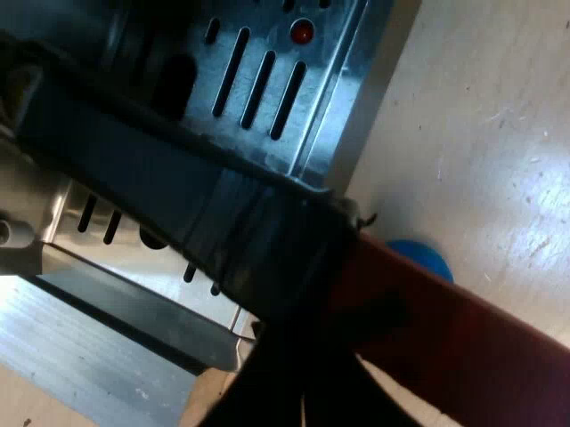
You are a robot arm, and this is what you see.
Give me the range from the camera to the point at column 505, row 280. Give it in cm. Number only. 27.5
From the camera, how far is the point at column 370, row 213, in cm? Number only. 29.3
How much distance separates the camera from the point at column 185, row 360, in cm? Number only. 26.9
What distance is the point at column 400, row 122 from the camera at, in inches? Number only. 11.4
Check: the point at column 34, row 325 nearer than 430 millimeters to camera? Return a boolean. True
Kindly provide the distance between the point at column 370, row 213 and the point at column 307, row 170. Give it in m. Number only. 0.060
